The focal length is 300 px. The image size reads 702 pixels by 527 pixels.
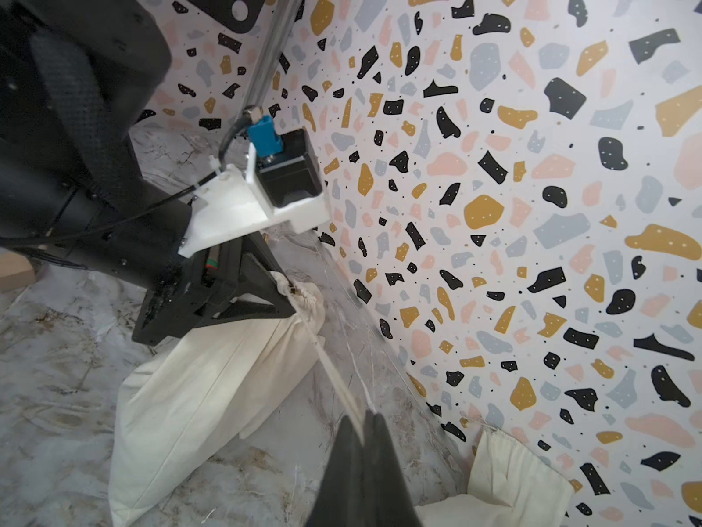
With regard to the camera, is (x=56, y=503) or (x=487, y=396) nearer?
(x=56, y=503)

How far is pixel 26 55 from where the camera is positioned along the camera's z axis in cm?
10.9

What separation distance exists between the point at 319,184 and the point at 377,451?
0.13m

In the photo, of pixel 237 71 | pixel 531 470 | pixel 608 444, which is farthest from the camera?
pixel 237 71

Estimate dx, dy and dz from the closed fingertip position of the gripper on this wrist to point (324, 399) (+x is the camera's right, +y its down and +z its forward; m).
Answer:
(-0.050, 0.167, 0.414)

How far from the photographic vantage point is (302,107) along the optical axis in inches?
27.34

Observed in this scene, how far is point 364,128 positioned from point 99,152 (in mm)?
548

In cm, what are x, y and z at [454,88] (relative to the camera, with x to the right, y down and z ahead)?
(17.7, -27.8, 49.2)

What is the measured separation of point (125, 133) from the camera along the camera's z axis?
131 millimetres

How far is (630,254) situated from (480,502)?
42.7 centimetres

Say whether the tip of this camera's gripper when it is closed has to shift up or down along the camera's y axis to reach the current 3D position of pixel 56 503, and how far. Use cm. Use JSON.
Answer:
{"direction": "down", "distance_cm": 16.7}

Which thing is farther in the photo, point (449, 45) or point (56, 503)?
point (449, 45)

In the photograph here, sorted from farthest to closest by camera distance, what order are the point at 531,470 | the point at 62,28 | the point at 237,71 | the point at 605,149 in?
the point at 237,71 → the point at 531,470 → the point at 605,149 → the point at 62,28

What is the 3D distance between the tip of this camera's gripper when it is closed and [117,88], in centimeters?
14.9

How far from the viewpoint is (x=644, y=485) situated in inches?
17.15

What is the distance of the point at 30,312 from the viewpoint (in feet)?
1.20

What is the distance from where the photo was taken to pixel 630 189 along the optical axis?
38.4 cm

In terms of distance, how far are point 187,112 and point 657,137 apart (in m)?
0.87

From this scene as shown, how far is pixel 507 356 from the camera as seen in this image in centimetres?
53.0

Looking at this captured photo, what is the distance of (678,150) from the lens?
0.35 meters

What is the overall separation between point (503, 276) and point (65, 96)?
1.802ft

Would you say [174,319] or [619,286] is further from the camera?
[619,286]

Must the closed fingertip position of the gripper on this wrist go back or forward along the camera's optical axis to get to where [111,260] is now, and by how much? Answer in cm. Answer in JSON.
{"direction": "forward", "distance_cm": 7.4}

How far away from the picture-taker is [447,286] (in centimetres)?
57.5

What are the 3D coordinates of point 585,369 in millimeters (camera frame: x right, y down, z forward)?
(377, 158, 456)

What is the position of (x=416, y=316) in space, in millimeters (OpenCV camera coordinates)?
(142, 107, 632)

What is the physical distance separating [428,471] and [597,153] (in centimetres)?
56.4
